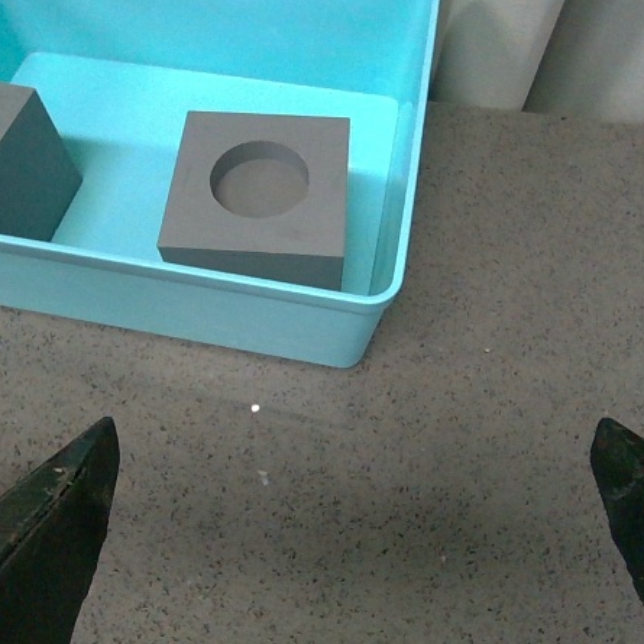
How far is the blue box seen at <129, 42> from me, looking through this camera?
43.1 cm.
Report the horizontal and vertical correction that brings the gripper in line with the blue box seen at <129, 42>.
13.5 cm to the left and 2.4 cm up in the gripper's frame.
